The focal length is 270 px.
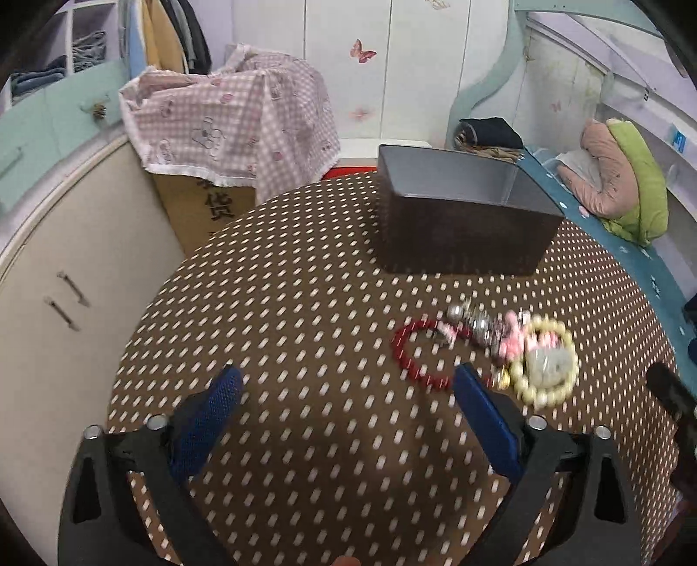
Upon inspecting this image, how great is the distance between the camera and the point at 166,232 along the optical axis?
775mm

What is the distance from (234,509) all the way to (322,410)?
3.07 inches

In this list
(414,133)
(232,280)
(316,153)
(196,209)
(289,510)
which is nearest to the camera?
(289,510)

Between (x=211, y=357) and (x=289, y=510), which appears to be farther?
(x=211, y=357)

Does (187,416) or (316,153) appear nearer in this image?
(187,416)

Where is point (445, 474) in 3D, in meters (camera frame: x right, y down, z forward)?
(0.051, 0.096, 0.112)

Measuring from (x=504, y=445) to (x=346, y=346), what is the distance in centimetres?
11.4

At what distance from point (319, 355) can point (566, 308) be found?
0.211 m

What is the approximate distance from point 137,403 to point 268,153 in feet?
2.025

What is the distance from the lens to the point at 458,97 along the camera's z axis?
1.079m

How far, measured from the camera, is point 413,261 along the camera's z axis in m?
0.193

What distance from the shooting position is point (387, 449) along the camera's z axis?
124mm

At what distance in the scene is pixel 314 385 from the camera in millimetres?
148

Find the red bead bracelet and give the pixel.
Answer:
(421,355)

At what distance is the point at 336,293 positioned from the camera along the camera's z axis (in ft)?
0.629

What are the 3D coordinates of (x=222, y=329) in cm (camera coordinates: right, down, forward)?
(-8.7, 2.6, 17.1)

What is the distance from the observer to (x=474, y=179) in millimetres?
230

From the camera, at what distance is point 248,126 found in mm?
540
